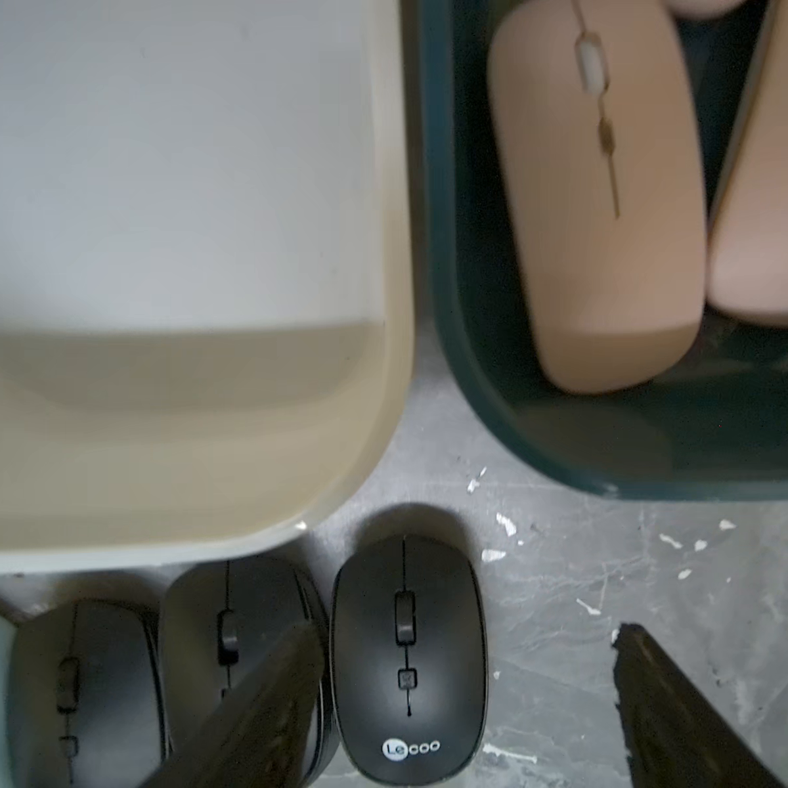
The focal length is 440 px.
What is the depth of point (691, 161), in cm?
13.2
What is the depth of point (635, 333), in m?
0.141
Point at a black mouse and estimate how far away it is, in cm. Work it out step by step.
Location: (83, 687)
Edge pixels: (8, 694), (159, 694)
Size in pixels = 159 − 8 = 151 px
True size ≈ 5.4 cm
Depth = focal length × true size ÷ size in pixels = 440 × 5.4 ÷ 151 = 15.7 cm
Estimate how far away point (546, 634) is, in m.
0.192
